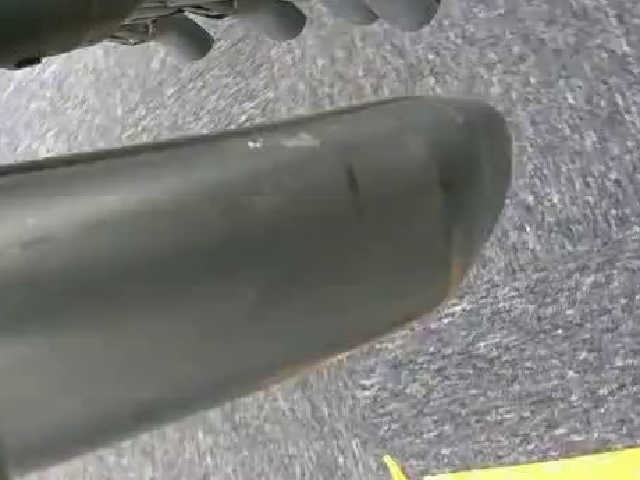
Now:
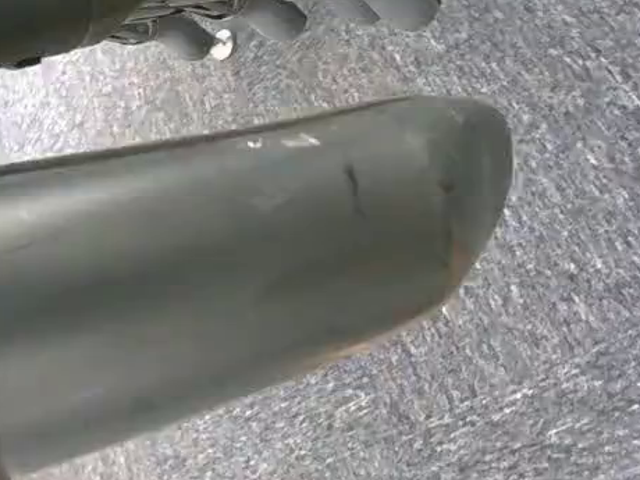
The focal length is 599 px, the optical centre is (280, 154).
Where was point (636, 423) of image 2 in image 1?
[557, 345]
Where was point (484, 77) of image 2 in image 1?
[484, 3]
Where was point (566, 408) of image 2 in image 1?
[498, 325]
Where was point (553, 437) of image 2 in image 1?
[481, 349]
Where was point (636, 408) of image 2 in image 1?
[560, 332]
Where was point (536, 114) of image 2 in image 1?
[526, 47]
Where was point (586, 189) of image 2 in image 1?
[558, 127]
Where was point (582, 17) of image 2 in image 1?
out of view
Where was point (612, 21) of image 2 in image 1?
out of view
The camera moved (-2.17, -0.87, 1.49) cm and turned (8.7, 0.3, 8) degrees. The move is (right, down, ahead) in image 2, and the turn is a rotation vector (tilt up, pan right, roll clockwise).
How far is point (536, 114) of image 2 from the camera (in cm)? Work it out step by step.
In image 1: (526, 47)
Lens distortion: small
Corrected for the turn = (526, 47) rotated by (-8.7, -0.3, -8) degrees = (507, 107)
Shift in x = 507 - 536 = -29 px
Pixels from centre = 507 - 280 = 227 px
Depth = (focal length · move right - pixels from centre · move ahead) / shift = (599 · (-2.17) - 227 · 1.49) / (-29) = (-1299.83 - 338.23) / (-29) = -1638.06 / (-29) = 56.5 cm
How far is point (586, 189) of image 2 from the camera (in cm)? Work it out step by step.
In image 1: (558, 127)
Lens distortion: small
Corrected for the turn = (558, 127) rotated by (-8.7, -0.3, -8) degrees = (554, 180)
Shift in x = 554 - 586 = -32 px
Pixels from centre = 554 - 280 = 274 px
Depth = (focal length · move right - pixels from centre · move ahead) / shift = (599 · (-2.17) - 274 · 1.49) / (-32) = (-1299.83 - 408.26) / (-32) = -1708.09 / (-32) = 53.4 cm
